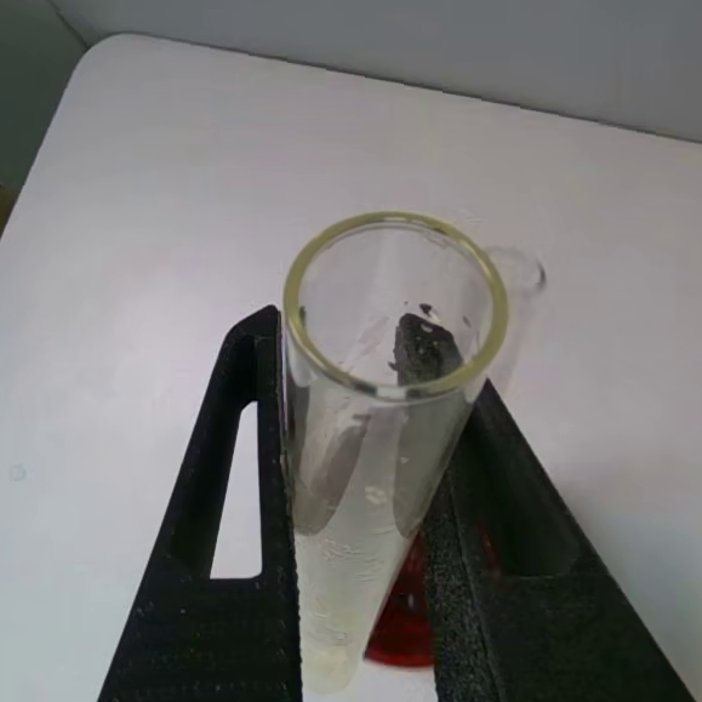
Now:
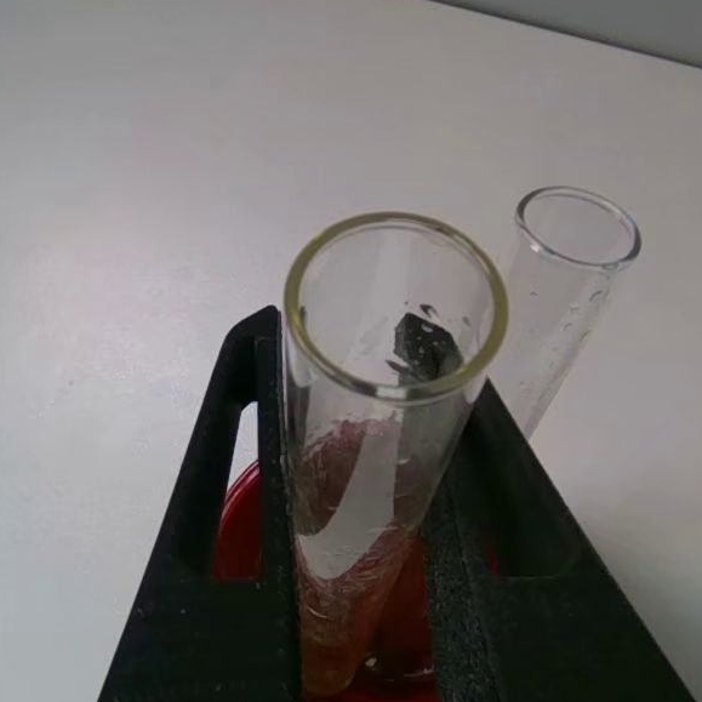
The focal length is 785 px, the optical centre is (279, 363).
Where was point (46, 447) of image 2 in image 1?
[145, 453]
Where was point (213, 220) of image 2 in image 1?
[267, 268]
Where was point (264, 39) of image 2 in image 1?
[299, 124]
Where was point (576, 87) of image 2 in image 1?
[544, 150]
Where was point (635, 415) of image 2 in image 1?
[603, 401]
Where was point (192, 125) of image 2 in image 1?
[245, 195]
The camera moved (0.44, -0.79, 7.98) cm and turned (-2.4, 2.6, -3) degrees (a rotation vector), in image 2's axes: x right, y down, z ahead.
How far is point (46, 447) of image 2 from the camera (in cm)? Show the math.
In image 1: (145, 453)
Lens distortion: small
Corrected for the turn = (145, 453) rotated by (2.4, -2.6, 3) degrees = (105, 412)
Shift in x = 105 - 46 = 59 px
Pixels from centre = 105 - 279 = -174 px
Depth = (focal length · move right - pixels from centre · move ahead) / shift = (785 · 0.44 - (-174) · 7.98) / 59 = (345.4 - (-1388.52)) / 59 = 1733.92 / 59 = 29.4 cm
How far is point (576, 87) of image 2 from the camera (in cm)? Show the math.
In image 1: (544, 150)
Lens distortion: small
Corrected for the turn = (544, 150) rotated by (2.4, -2.6, 3) degrees = (519, 131)
Shift in x = 519 - 576 = -57 px
Pixels from centre = 519 - 279 = 240 px
Depth = (focal length · move right - pixels from centre · move ahead) / shift = (785 · 0.44 - 240 · 7.98) / (-57) = (345.4 - 1915.2) / (-57) = -1569.8 / (-57) = 27.5 cm
